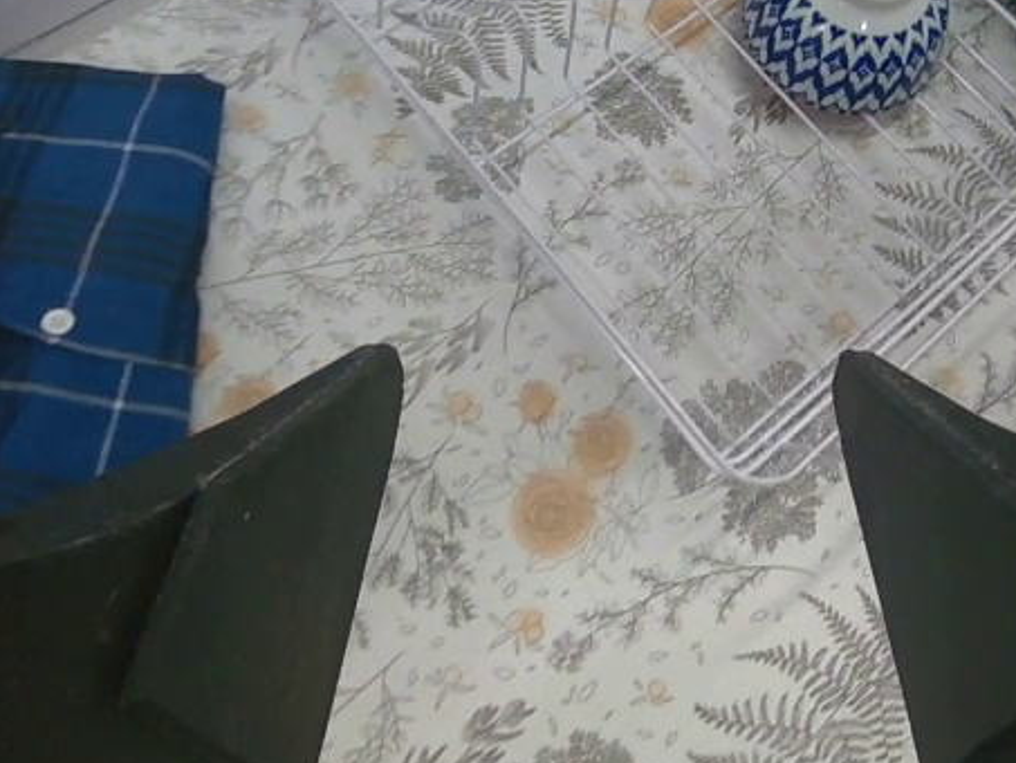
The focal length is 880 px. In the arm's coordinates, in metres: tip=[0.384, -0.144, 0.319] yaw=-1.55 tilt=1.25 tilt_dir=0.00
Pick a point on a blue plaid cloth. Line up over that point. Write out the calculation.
Blue plaid cloth: pixel (66, 173)
Where the gripper would land: (576, 520)
Offset right in the image ~ -0.262 m
Offset up in the image ~ 0.158 m
Image right, in the arm's axes = (cos(yaw), sin(yaw)) = (cos(-1.55), sin(-1.55)) = (0.021, -1.000)
Image up, in the arm's axes = (-sin(yaw), cos(yaw)) = (1.000, 0.021)
Move = offset right * image right + offset up * image up = -0.262 * (0.021, -1.000) + 0.158 * (1.000, 0.021) = (0.152, 0.265) m
Goal = tip + move = (0.384, -0.144) + (0.152, 0.265) = (0.536, 0.121) m
Distance to move = sqrt(0.152**2 + 0.265**2) = 0.305 m
Lined up already (within 0.02 m)? 0.305 >= 0.02, so no
